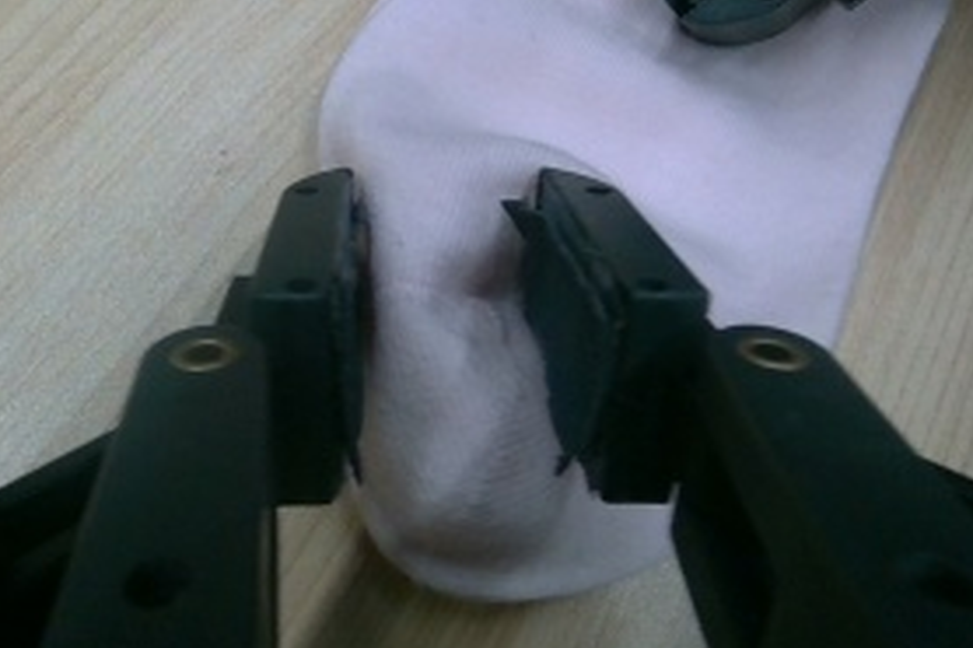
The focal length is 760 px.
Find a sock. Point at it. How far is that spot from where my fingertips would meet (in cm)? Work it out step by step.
Where the fingertips would meet: at (460, 262), depth ~ 11.2 cm
Sock: at (523, 64), depth ~ 11.9 cm
Ahead = object depth - fingertip depth = 11.9 - 11.2 = 0.7 cm
Right of the fingertips ~ 1.1 cm
Down from the fingertips ~ -3.1 cm
Distance = sqrt(ahead**2 + right**2 + down**2) = sqrt(0.7**2 + 1.1**2 + (-3.1)**2) = 3.4 cm
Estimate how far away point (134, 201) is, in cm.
11.6
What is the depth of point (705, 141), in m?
0.117
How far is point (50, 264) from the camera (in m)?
0.111
